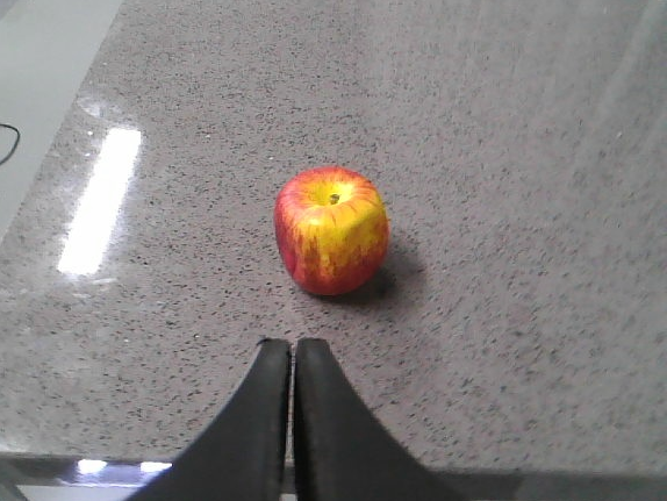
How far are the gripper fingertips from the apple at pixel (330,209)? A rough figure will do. Something like 22 cm.
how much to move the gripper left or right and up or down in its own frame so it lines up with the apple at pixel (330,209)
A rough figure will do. You'd move 2 cm to the right and 3 cm down.
